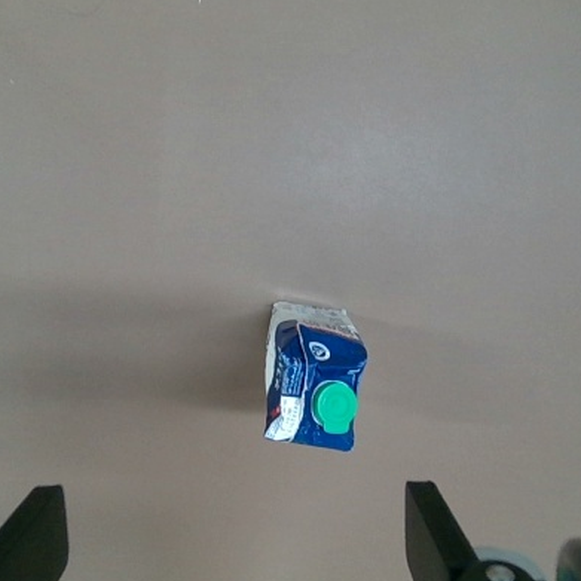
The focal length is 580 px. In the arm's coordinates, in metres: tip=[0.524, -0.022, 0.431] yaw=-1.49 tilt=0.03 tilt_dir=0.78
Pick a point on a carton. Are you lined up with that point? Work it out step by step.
Carton: at (314, 394)
Going straight down, the gripper lands at: (266, 300)
Error right in the image ≈ 0.037 m
Error up in the image ≈ -0.042 m
Image right, in the arm's axes = (cos(yaw), sin(yaw)) = (cos(-1.49), sin(-1.49)) = (0.081, -0.997)
Image up, in the arm's axes = (-sin(yaw), cos(yaw)) = (0.997, 0.081)
Move = error right × image right + error up × image up = 0.037 × (0.081, -0.997) + (-0.042) × (0.997, 0.081) = (-0.039, -0.040) m
Target = tip + move = (0.524, -0.022) + (-0.039, -0.040) = (0.485, -0.062) m
Length of the move = √((-0.039)² + (-0.040)²) = 0.056 m
Lined up (within 0.02 m)? 0.056 ≥ 0.02, so no
